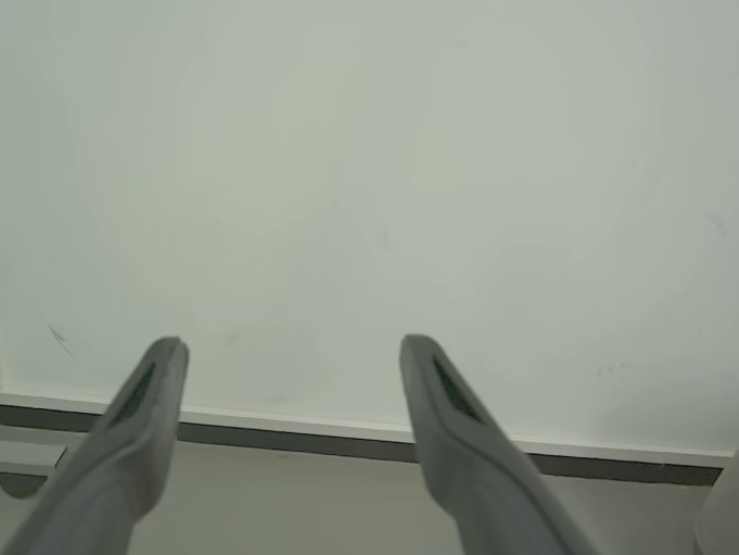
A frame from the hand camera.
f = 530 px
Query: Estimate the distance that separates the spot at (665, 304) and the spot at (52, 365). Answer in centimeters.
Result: 90.7 centimeters
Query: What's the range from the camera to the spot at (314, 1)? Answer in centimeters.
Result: 60.6 centimeters
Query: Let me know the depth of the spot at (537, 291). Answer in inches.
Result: 30.5 inches
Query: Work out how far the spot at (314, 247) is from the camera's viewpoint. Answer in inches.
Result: 28.4 inches
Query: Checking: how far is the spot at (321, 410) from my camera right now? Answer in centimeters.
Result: 82.7 centimeters
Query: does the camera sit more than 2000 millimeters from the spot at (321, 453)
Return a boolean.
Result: false
